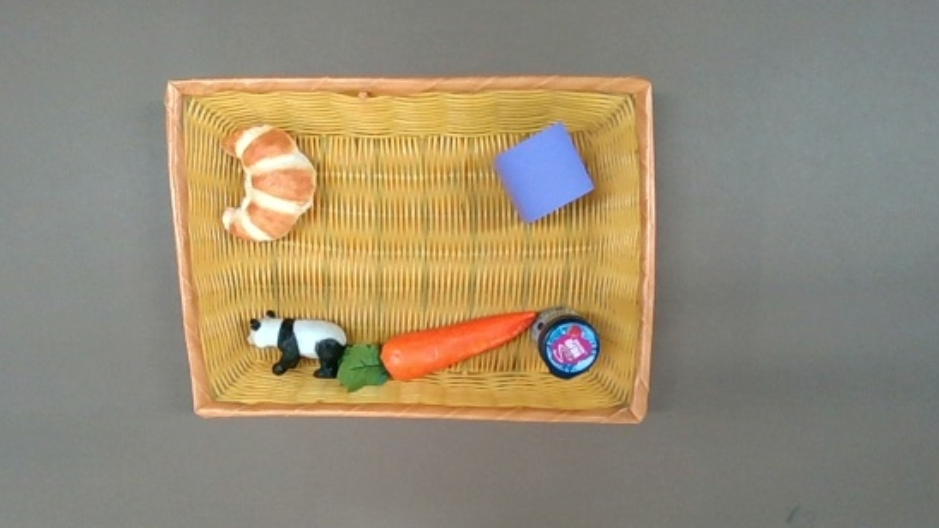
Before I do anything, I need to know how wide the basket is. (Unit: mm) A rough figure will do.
278 mm, roughly.

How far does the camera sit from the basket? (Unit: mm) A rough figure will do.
Approximately 610 mm.

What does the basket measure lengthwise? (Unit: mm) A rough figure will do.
That's around 398 mm.

